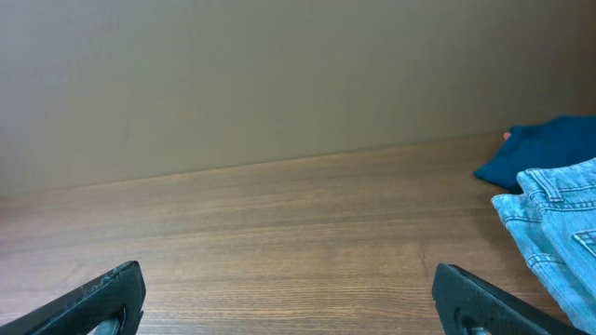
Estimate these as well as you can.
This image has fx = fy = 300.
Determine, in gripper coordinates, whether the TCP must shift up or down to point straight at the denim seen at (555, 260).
down
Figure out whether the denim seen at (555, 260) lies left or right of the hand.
right
